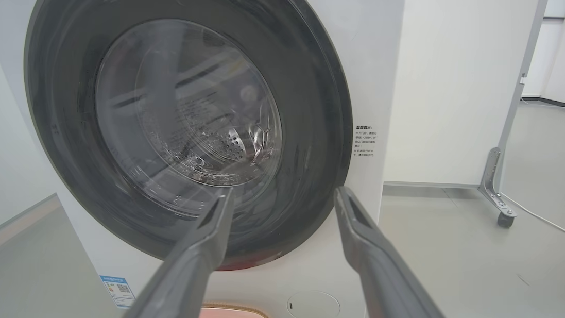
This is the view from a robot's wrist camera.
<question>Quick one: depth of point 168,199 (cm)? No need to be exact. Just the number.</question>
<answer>46</answer>
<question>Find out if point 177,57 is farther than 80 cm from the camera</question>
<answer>no</answer>
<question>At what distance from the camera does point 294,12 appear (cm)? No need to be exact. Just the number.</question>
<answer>31</answer>
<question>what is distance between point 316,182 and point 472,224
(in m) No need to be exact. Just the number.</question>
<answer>0.81</answer>
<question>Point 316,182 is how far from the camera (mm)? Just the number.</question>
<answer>385</answer>
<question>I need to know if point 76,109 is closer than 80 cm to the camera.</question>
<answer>yes</answer>
